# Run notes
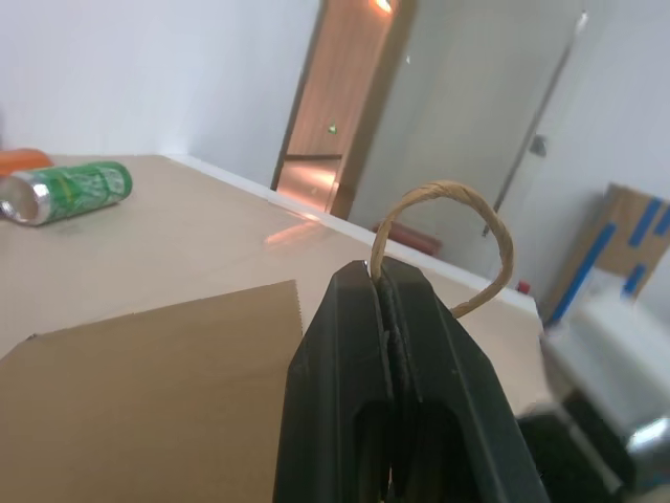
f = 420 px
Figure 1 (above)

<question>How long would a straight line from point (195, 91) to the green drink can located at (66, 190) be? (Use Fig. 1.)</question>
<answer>~512 mm</answer>
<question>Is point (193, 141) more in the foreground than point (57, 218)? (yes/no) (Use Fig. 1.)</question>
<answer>No</answer>
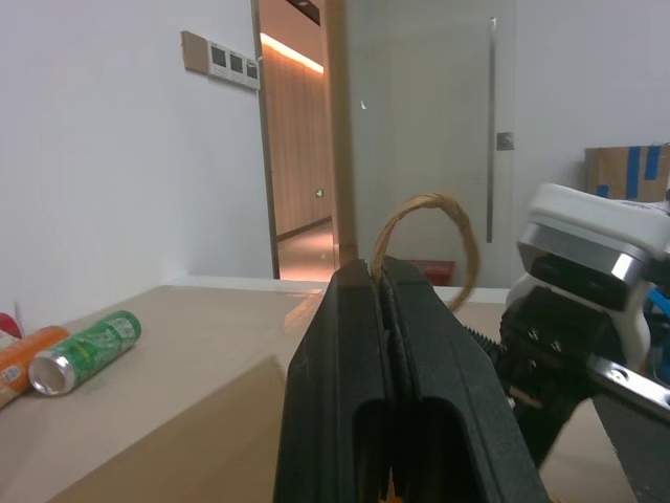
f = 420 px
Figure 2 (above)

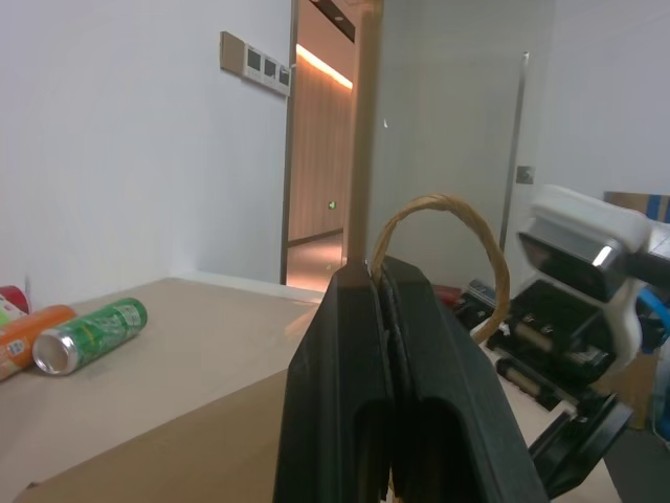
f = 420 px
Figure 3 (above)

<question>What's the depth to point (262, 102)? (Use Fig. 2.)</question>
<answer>~1318 mm</answer>
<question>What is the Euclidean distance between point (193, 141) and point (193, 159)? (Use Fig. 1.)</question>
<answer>~52 mm</answer>
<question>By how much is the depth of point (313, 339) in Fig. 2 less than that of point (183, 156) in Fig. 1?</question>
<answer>824 mm</answer>
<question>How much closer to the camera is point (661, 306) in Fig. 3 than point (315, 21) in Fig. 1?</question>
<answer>1024 mm</answer>
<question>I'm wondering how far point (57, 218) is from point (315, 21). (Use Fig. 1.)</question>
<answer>~1033 mm</answer>
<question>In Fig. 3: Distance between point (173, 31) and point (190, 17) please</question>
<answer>~65 mm</answer>
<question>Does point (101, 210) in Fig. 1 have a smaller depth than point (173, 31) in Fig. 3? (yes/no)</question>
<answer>Yes</answer>
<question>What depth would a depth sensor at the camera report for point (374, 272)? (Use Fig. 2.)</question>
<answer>~87 mm</answer>
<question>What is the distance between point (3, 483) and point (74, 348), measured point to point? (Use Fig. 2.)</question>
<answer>~170 mm</answer>
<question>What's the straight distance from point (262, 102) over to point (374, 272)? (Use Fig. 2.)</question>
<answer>~1343 mm</answer>
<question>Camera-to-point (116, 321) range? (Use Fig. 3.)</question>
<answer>~532 mm</answer>
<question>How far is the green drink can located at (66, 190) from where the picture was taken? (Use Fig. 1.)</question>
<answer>~437 mm</answer>
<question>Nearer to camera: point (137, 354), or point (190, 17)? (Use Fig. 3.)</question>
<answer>Point (137, 354)</answer>
